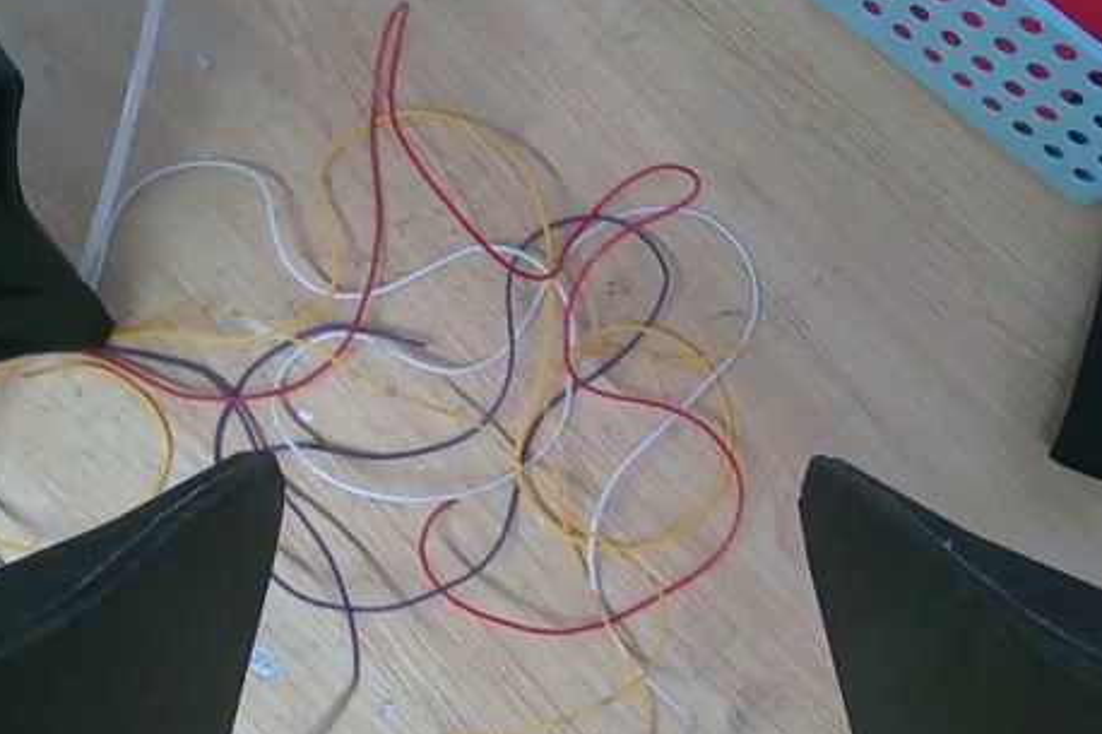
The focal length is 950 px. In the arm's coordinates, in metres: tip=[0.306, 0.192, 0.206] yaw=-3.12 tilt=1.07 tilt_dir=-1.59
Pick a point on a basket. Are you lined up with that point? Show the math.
Basket: at (1069, 107)
Going straight down, the gripper lands at: (517, 518)
Error right in the image ≈ 0.194 m
Error up in the image ≈ 0.142 m
Image right, in the arm's axes = (cos(yaw), sin(yaw)) = (cos(-3.12), sin(-3.12)) = (-1.000, -0.022)
Image up, in the arm's axes = (-sin(yaw), cos(yaw)) = (0.022, -1.000)
Move = error right · image right + error up · image up = 0.194 · (-1.000, -0.022) + 0.142 · (0.022, -1.000) = (-0.191, -0.146) m
Target = tip + move = (0.306, 0.192) + (-0.191, -0.146) = (0.115, 0.046) m
Distance to move = √((-0.191)² + (-0.146)²) = 0.240 m
Lined up (within 0.02 m)? 0.240 ≥ 0.02, so no
